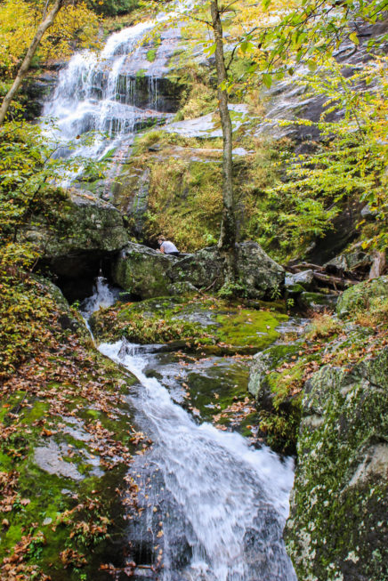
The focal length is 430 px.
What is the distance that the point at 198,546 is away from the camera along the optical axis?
4634mm

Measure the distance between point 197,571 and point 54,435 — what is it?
210 centimetres

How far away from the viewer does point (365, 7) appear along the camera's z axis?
2857 mm

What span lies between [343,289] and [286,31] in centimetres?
928

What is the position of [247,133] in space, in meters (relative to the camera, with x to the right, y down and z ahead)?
(2.03, -5.97, 15.84)

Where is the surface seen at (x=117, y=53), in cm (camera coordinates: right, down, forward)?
(-387, -1193, 2075)

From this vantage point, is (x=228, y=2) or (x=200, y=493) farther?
(x=228, y=2)

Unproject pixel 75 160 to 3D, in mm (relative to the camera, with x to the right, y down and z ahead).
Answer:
(-2849, -3126, 9985)

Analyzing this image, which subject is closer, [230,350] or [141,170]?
[230,350]

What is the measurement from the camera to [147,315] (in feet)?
32.2

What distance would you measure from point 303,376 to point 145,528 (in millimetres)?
2587

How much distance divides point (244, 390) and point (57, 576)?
383 cm

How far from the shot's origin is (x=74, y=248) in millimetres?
10269

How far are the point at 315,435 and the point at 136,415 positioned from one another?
2891 mm

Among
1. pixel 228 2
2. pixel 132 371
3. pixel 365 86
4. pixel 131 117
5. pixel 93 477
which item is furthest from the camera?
pixel 228 2

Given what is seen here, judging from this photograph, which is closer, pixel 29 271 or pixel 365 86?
pixel 29 271

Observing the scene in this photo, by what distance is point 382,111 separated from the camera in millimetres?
8245

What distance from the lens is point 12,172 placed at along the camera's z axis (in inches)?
344

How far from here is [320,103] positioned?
14.9 m

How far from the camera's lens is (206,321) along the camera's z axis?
943cm

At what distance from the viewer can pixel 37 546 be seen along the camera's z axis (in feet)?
13.0

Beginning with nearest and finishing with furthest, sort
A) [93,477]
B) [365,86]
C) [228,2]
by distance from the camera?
[93,477], [365,86], [228,2]

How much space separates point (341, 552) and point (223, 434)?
2650 mm
